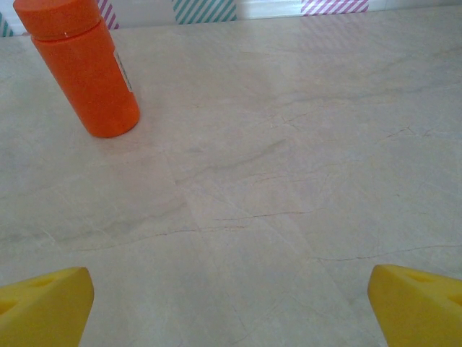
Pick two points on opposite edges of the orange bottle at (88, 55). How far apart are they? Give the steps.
Real span ~ 5.2 cm
Endpoints: (53, 76), (113, 42)
Span in pixels = sqrt((113 - 53)**2 + (76 - 42)**2) = 69 px
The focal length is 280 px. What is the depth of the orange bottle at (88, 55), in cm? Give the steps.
Distance = focal length * real span / span in pixels = 280 * 5.2 / 69 = 21.1 cm
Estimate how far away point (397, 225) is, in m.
0.177
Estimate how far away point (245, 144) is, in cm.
23.5
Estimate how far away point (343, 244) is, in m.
0.172
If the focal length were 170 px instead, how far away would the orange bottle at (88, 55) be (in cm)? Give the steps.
Distance = focal length * real span / span in pixels = 170 * 5.2 / 69 = 12.8 cm
